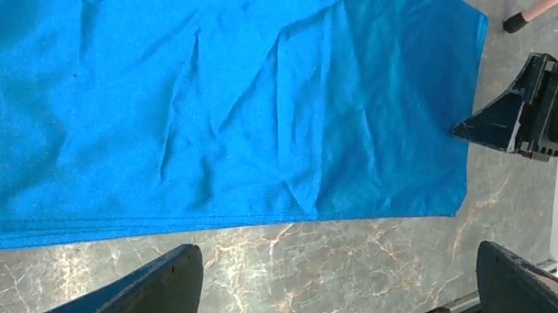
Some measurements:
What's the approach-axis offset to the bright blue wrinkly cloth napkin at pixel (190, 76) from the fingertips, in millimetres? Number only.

162

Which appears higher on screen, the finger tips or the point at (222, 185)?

the point at (222, 185)

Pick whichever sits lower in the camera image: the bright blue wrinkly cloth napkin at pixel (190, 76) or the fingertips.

the fingertips

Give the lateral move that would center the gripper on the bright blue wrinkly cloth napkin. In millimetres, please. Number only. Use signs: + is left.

92

